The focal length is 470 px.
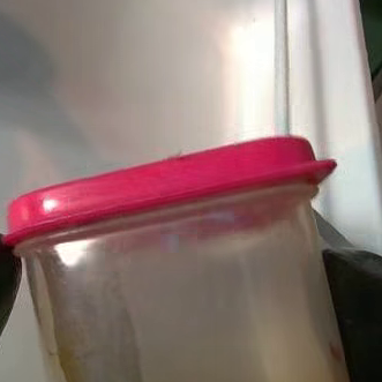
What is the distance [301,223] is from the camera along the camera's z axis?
3.44 inches

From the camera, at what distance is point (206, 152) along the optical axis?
7.8 centimetres

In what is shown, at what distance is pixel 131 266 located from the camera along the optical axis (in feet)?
0.271

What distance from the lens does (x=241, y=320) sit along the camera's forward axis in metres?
0.085

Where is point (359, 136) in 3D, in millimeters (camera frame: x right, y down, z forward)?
(54, -17, 162)

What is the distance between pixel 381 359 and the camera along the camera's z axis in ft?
0.257

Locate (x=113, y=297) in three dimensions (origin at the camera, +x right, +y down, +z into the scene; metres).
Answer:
(-0.014, 0.019, 0.083)

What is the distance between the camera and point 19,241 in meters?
0.082

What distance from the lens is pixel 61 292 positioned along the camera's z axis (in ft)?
0.271

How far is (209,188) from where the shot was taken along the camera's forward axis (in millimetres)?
77

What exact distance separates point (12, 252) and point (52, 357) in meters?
0.022

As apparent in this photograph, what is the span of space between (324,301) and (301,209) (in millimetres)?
19

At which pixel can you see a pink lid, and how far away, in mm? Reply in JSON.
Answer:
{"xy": [172, 182], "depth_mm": 77}

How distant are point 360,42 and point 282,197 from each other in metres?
0.122
